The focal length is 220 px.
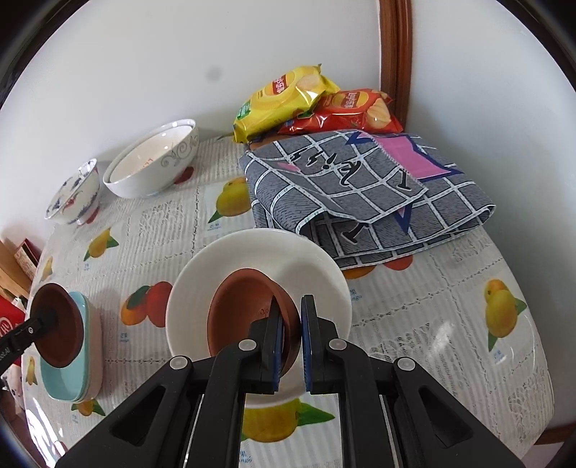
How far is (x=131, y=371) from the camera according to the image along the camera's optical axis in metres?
0.157

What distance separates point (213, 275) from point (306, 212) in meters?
0.086

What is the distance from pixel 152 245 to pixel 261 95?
0.977ft

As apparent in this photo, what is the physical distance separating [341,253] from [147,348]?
0.213m

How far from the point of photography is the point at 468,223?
0.623 feet

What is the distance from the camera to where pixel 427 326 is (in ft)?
0.525

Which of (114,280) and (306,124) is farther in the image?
(306,124)

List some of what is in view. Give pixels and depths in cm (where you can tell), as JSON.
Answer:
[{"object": "stacked blue plates", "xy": [77, 371]}, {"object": "folded grey checked cloth", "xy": [367, 191], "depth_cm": 22.1}, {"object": "small white bowl", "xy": [252, 259], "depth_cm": 17.0}]

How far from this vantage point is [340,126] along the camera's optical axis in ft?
1.001

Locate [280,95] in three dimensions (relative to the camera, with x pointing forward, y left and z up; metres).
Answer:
(0.291, 0.019, 0.235)

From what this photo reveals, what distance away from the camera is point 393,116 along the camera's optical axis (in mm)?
273

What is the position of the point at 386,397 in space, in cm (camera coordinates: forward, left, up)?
(6.2, -3.4, -5.5)

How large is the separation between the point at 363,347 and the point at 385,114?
31.2 centimetres

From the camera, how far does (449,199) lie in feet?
0.643

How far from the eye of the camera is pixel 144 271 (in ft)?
0.749

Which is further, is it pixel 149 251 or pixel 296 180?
pixel 149 251

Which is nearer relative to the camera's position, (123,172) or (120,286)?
(120,286)

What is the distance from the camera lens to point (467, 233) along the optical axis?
0.204m
